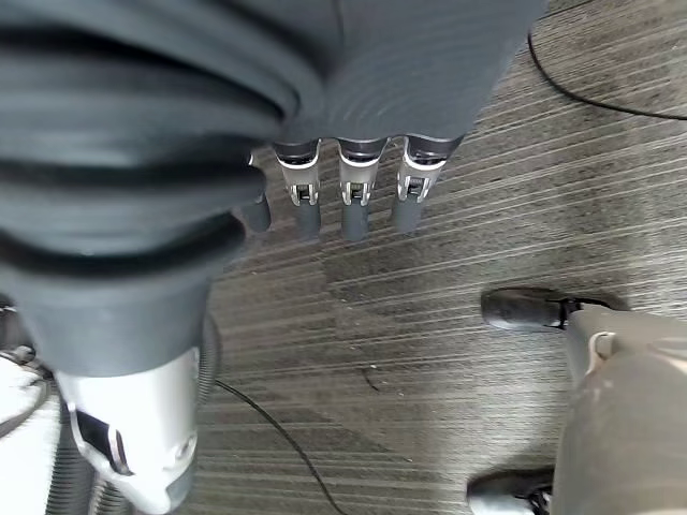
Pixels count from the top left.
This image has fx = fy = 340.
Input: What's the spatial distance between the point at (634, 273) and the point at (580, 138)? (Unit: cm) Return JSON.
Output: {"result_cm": 21.0}
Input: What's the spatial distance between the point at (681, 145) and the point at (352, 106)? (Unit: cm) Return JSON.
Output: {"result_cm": 61.5}
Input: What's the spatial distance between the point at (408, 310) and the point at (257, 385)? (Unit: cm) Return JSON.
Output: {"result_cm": 38.8}
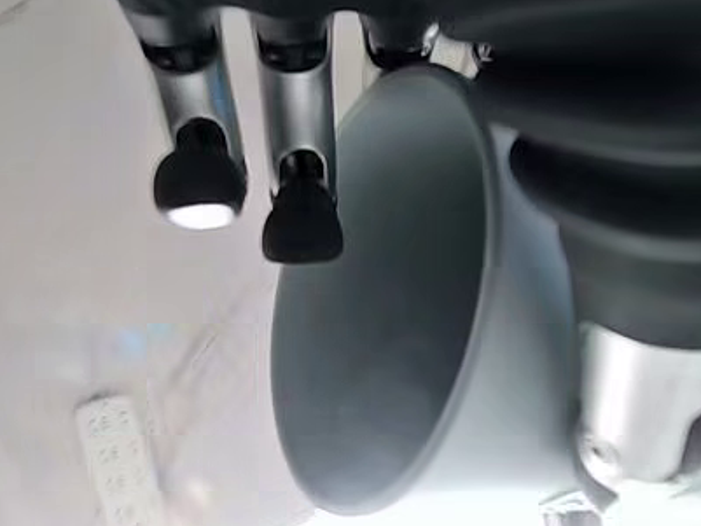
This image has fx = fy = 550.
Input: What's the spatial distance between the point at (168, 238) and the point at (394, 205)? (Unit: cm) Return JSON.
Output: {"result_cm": 65.5}
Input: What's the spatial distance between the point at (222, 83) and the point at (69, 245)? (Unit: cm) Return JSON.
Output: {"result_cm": 65.8}
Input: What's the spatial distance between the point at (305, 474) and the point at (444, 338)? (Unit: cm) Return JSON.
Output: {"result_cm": 5.5}
